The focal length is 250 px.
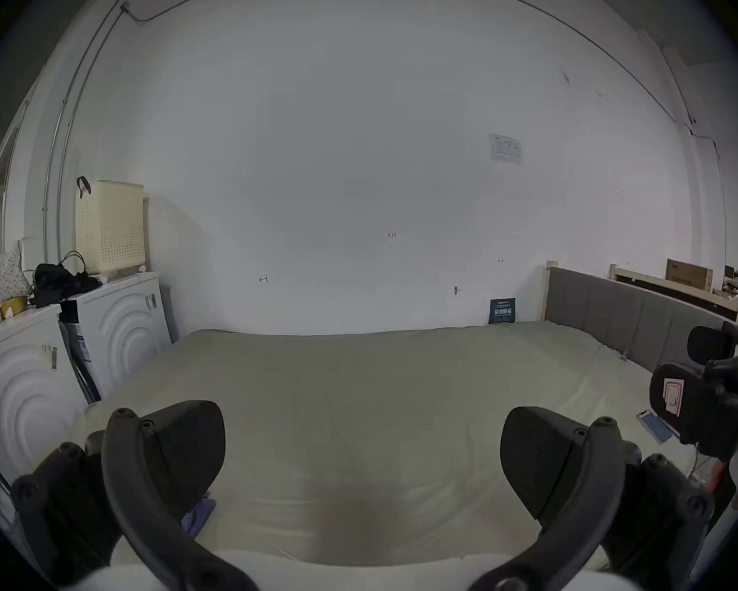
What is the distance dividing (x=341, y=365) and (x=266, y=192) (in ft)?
2.851

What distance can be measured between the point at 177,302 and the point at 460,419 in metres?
1.487

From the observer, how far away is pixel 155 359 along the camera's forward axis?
0.772m

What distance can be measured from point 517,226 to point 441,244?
476mm

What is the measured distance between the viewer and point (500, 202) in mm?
1141

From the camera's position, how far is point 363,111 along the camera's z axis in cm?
99.6

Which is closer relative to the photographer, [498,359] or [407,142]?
[498,359]

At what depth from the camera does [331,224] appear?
1.120 meters

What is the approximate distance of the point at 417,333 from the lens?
113.9 cm

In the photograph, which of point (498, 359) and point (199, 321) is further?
point (199, 321)

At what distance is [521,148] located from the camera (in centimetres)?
107.4

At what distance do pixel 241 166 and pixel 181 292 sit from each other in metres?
0.769

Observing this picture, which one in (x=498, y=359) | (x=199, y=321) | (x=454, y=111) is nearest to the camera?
(x=498, y=359)

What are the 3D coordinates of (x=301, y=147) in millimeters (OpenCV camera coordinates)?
(-321, -707, 1022)

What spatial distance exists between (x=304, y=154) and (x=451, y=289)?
3.259ft

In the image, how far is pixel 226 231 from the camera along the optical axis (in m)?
1.088

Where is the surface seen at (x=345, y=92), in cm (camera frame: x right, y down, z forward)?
(-11.5, -101.3, 96.2)

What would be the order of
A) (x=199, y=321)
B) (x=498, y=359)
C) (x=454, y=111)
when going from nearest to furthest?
(x=498, y=359) < (x=454, y=111) < (x=199, y=321)

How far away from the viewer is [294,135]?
1.004 meters

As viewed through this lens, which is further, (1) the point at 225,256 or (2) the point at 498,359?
(1) the point at 225,256

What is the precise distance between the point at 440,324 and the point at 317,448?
3.102 ft

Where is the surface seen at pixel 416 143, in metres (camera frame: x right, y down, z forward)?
(0.233, -0.741, 1.053)

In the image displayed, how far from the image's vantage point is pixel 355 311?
3.994 feet
